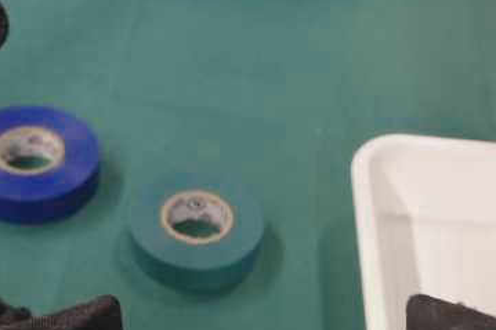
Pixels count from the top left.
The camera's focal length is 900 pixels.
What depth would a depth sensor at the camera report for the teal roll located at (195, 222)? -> 47.9 centimeters
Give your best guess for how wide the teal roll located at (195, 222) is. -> 6.6 centimeters
